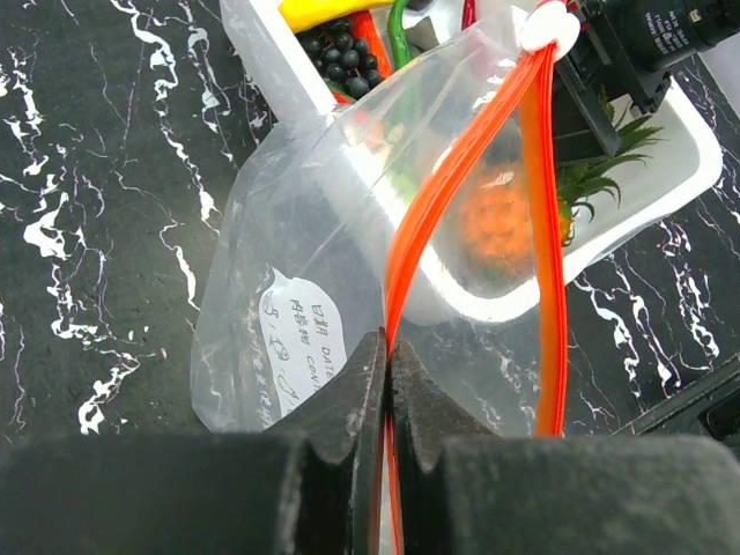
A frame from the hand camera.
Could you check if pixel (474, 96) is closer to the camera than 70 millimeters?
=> no
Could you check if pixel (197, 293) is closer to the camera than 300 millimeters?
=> no
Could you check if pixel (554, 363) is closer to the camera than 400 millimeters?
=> yes
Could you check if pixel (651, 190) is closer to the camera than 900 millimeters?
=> yes
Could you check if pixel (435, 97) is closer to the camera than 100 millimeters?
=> no
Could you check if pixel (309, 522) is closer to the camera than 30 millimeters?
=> no
